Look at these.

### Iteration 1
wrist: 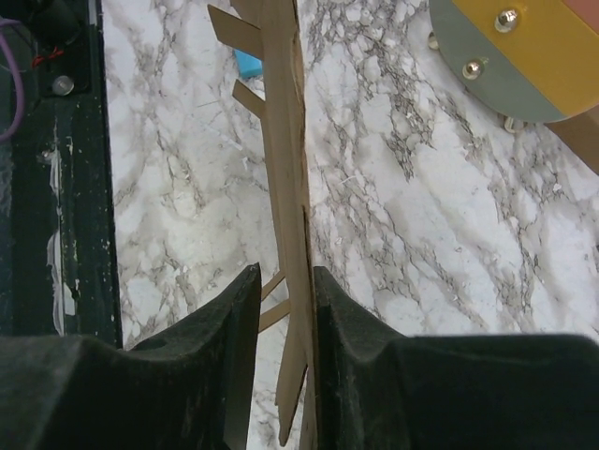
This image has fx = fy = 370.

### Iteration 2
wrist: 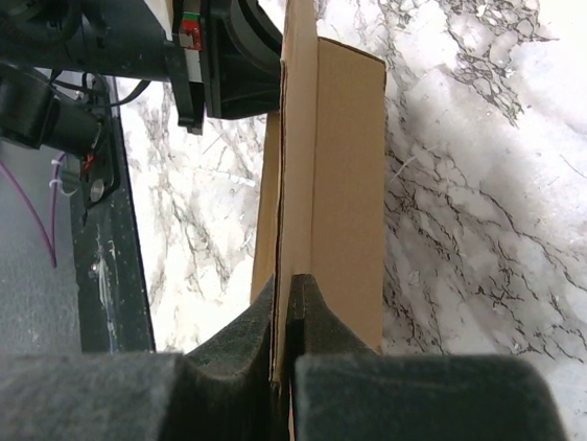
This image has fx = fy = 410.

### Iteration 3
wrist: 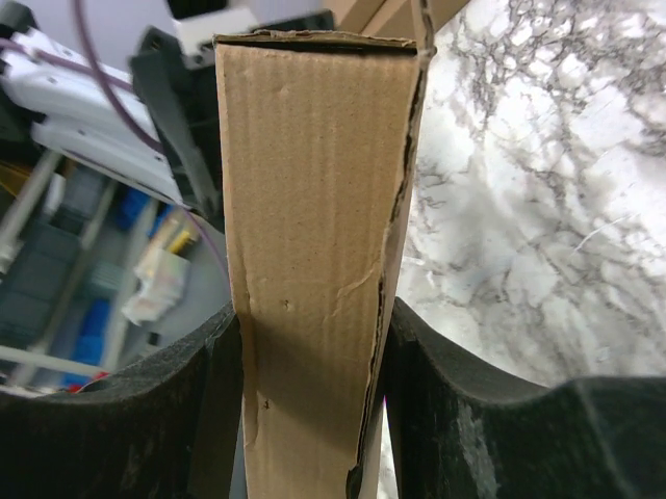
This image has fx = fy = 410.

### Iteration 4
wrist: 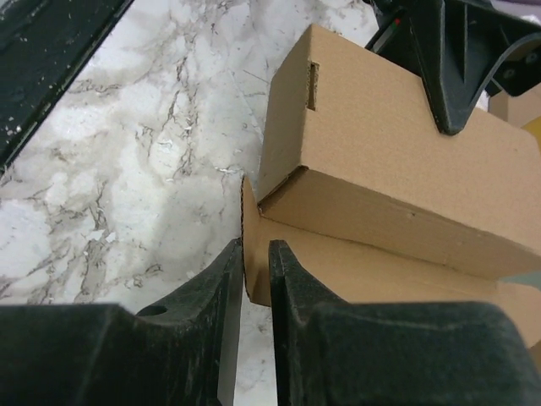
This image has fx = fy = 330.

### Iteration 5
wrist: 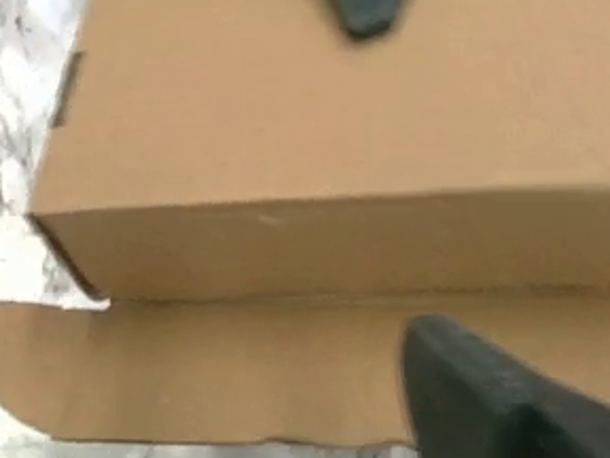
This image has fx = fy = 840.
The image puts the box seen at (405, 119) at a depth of 212mm.
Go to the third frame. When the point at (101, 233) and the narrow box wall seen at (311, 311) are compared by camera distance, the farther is the point at (101, 233).
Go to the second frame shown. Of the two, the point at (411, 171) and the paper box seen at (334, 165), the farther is the point at (411, 171).
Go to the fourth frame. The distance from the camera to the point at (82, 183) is 257mm.
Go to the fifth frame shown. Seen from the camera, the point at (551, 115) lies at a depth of 207mm.
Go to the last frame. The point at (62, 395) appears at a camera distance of 231mm.
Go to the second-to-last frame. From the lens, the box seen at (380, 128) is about 163mm away.
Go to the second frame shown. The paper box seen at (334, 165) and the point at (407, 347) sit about 142mm from each other.
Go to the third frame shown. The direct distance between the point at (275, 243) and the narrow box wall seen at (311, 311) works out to 22mm.
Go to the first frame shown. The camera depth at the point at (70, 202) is 474mm.
